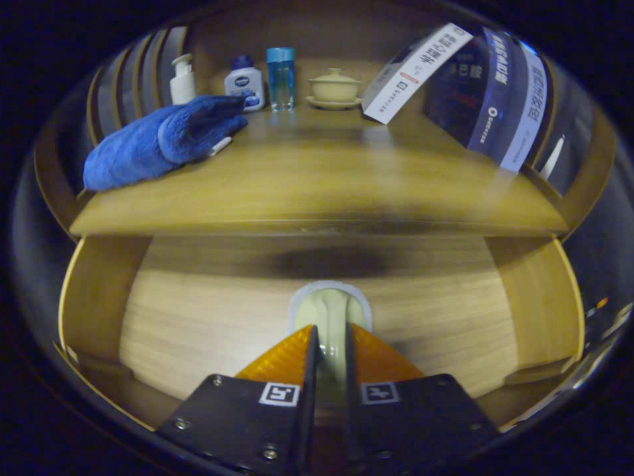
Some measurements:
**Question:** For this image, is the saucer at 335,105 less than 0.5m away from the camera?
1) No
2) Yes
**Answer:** 2) Yes

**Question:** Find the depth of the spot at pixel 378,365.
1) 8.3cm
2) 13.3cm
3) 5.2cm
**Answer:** 1) 8.3cm

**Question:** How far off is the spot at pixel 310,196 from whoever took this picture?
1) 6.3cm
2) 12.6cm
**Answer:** 2) 12.6cm

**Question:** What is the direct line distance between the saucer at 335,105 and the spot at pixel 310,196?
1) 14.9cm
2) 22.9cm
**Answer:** 2) 22.9cm

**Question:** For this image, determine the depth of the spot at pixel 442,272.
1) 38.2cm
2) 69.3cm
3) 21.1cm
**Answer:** 3) 21.1cm

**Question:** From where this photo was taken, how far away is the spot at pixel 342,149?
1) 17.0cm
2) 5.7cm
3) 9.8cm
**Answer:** 1) 17.0cm

